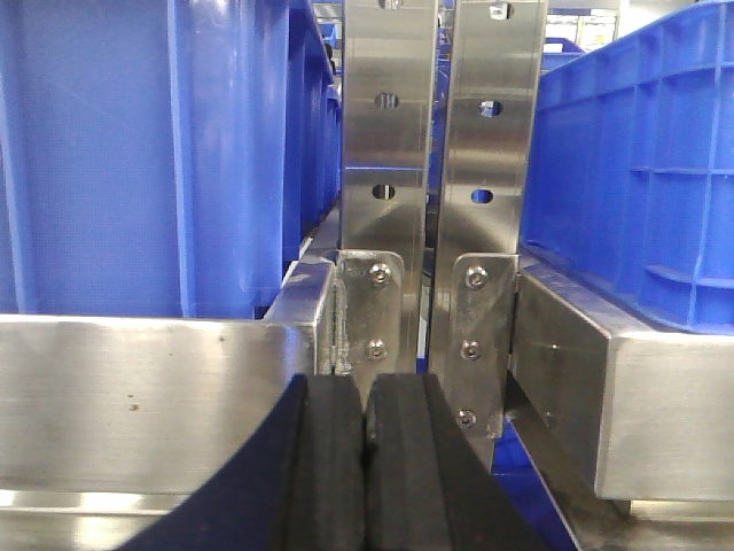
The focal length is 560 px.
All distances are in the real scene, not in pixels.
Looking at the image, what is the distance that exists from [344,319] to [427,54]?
157mm

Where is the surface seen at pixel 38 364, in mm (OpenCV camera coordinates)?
(-120, 43, 220)

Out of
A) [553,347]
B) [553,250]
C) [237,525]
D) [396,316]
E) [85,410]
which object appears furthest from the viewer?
[553,250]

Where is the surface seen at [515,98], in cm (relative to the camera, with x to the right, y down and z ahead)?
(9.1, -8.5, 31.2)

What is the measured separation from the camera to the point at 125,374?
0.220 metres

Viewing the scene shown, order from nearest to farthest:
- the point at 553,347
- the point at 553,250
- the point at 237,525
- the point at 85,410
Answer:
the point at 237,525
the point at 85,410
the point at 553,347
the point at 553,250

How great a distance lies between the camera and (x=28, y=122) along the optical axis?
22.6 centimetres

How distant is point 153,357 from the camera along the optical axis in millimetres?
221

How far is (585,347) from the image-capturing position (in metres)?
0.250

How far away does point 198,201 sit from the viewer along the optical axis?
23.9 centimetres

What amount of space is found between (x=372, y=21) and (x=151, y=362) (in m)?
0.193

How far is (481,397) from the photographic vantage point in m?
0.363

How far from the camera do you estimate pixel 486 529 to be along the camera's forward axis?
0.231 feet

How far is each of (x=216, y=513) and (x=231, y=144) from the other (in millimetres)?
184

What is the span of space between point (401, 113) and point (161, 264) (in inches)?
5.81

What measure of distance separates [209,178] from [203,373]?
0.263ft

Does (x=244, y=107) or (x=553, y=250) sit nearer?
(x=244, y=107)

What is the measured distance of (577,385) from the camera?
0.844ft

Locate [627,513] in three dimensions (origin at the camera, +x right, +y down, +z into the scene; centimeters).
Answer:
(14.2, 13.3, 29.0)

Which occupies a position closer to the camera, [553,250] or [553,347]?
[553,347]

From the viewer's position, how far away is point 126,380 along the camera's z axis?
0.723 feet

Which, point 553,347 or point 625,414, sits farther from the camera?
point 553,347

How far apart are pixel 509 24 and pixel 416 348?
197 millimetres
